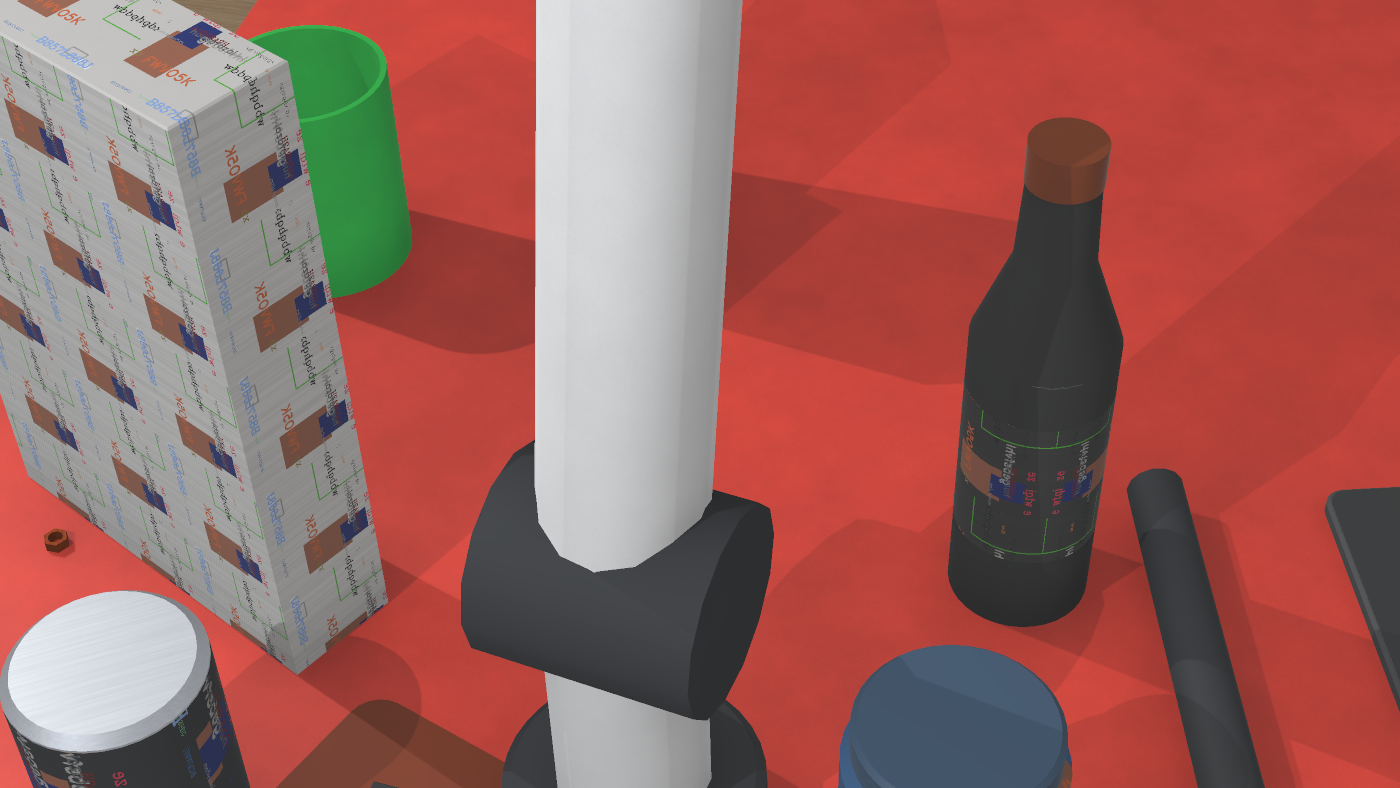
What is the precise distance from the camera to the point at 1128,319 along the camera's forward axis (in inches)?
40.49

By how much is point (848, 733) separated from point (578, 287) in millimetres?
199

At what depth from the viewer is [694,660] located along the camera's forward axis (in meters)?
0.68

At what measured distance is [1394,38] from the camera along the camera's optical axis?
1205 mm

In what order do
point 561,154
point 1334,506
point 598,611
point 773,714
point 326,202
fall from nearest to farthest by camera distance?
point 561,154
point 598,611
point 773,714
point 1334,506
point 326,202

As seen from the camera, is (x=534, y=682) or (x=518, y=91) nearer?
(x=534, y=682)

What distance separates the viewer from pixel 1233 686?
0.83 metres

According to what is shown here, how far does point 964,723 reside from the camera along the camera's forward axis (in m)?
0.70

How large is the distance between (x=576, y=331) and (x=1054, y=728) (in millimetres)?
214

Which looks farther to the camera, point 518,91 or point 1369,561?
point 518,91

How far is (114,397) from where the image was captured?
84.0 cm

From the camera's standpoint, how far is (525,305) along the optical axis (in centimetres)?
104.6

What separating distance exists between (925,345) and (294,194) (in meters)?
0.38

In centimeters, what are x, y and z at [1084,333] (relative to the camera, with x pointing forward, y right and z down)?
(78.4, 14.5, -2.3)

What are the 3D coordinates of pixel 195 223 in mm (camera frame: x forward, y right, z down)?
(711, -173, -58)

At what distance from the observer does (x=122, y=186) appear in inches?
28.69

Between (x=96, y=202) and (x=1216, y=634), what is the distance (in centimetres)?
47.0
